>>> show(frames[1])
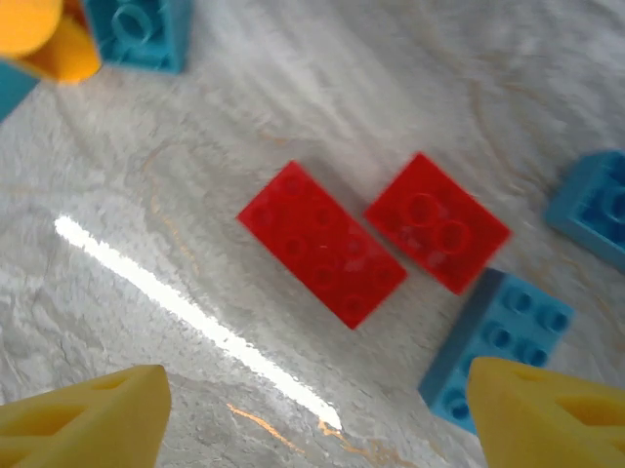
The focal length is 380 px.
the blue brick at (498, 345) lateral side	right
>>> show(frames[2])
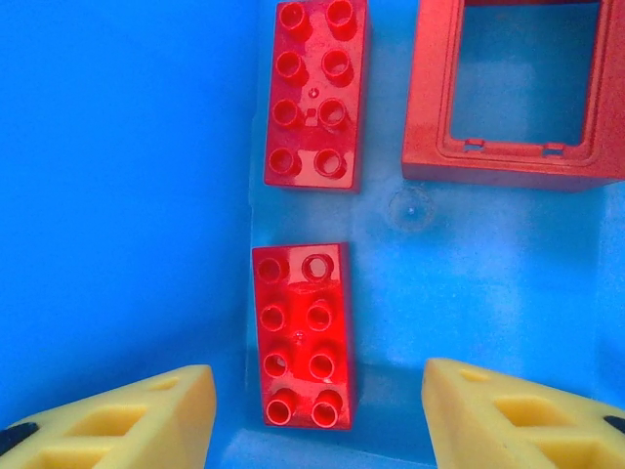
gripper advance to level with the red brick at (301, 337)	3.6 cm
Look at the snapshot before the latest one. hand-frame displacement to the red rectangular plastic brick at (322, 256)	right by 0.3 cm / up by 0.2 cm / forward by 5.9 cm
